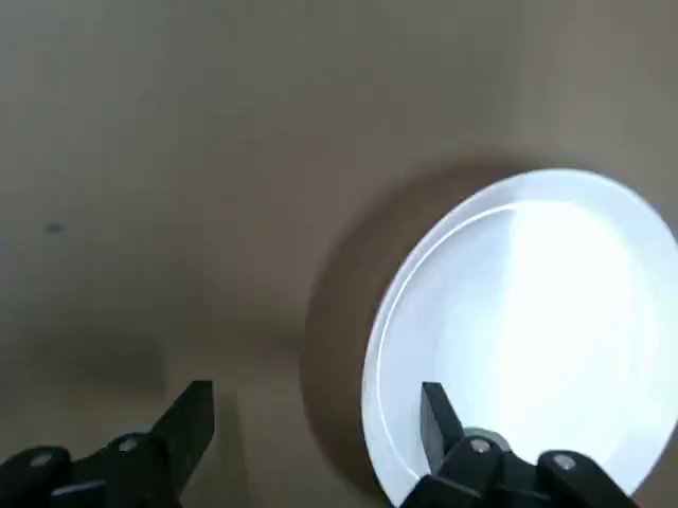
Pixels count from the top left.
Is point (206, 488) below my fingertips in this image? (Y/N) Y.
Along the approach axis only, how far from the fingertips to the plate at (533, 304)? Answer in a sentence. Along the tool axis, the plate at (533, 304) sits beyond the tool tip by 5.6 cm.
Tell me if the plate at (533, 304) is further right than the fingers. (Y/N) Y
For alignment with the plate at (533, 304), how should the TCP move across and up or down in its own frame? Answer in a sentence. The in-plane displacement from the gripper axis to the plate at (533, 304) amounts to 10.5 cm right and 2.2 cm up.
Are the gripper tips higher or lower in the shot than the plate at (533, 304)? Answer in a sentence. The gripper tips are lower in the shot.
